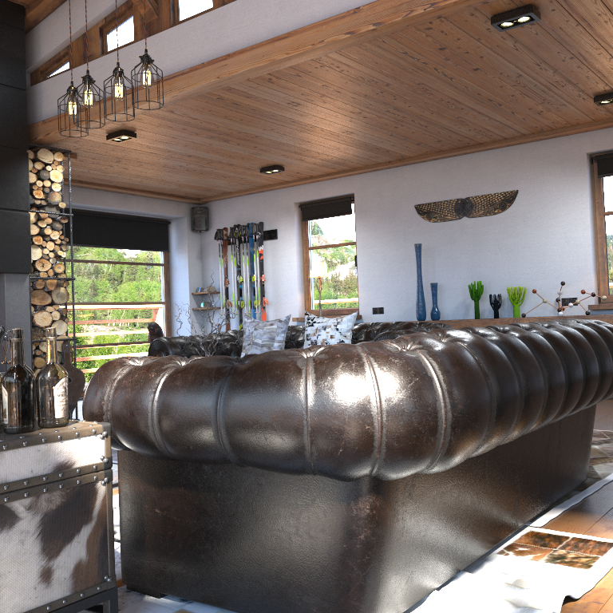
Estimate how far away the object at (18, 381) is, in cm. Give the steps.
Opposite edges: (17, 328), (19, 433)
Real size ≈ 29.2 cm
Size in pixels = √((19 − 17)² + (433 − 328)²) = 105 px
Focal length ≈ 710 px
Depth = focal length × real size ÷ size in pixels = 710 × 29.2 ÷ 105 = 197.4 cm
